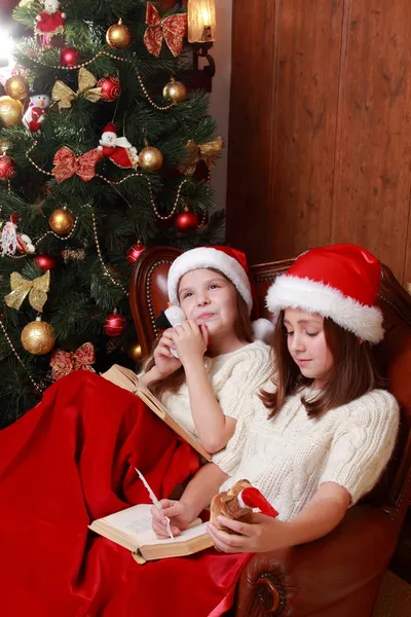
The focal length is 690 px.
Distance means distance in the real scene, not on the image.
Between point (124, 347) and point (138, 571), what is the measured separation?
131 cm

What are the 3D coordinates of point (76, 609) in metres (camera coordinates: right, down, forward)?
(-0.25, 0.58, 1.35)

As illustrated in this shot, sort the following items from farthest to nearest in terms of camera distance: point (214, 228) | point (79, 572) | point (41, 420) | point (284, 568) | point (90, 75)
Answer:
point (214, 228) > point (90, 75) > point (41, 420) > point (79, 572) > point (284, 568)

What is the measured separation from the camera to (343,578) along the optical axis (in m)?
1.28

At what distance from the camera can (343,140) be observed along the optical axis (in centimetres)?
261

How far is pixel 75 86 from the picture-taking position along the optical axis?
7.92ft

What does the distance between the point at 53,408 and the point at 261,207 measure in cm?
167

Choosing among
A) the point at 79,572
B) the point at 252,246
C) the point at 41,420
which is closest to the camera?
the point at 79,572

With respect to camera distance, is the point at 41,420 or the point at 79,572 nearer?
the point at 79,572

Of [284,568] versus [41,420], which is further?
[41,420]

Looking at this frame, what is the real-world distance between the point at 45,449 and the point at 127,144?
3.51ft

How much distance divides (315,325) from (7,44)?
1589 mm

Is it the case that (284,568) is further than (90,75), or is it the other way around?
(90,75)

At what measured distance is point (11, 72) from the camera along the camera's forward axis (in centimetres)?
237

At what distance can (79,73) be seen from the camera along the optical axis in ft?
7.35

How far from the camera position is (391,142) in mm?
2385

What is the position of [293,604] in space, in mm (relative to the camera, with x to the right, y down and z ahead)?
(152, 512, 1204)

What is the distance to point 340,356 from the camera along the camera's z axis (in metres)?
1.53

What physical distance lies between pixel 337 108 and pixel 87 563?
190 centimetres

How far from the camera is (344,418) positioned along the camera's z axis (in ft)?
4.85

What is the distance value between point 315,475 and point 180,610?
399 mm

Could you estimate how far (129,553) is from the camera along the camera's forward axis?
1441 millimetres

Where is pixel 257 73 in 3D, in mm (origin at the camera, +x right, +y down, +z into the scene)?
(230, -1043, 3086)
